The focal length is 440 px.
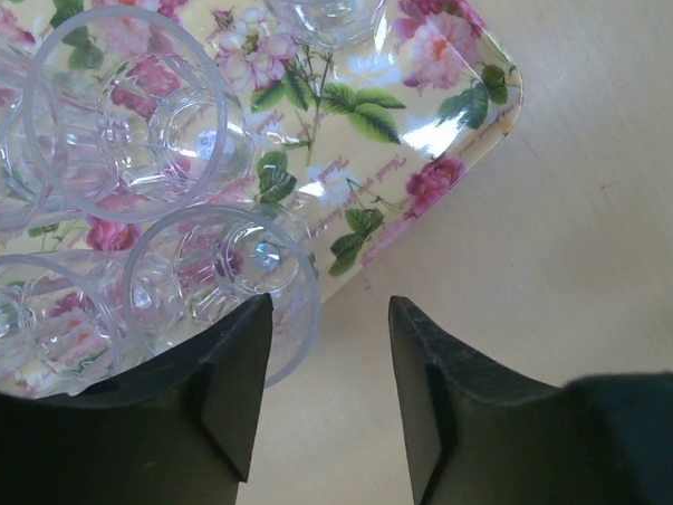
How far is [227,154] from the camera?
0.204 m

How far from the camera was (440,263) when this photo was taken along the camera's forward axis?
20.5cm

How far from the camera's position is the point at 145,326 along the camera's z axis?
0.721 feet

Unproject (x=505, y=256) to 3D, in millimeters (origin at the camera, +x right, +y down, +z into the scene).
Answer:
(79, 2, 202)

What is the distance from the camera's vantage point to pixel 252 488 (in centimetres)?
23.3

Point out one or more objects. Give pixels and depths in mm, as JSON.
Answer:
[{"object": "floral tray", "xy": [433, 126], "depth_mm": 194}]

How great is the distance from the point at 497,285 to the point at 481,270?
0.034 ft

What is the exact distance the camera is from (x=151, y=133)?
8.09 inches

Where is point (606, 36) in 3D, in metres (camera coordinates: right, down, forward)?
(0.116, -0.093, 0.184)

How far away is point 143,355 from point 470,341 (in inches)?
6.45

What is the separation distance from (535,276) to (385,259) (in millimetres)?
70

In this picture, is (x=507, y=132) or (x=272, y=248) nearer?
(x=507, y=132)

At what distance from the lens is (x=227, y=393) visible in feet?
0.309

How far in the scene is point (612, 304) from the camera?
0.200 metres

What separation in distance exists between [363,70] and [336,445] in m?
0.183

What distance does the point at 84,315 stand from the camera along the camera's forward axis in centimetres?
22.3
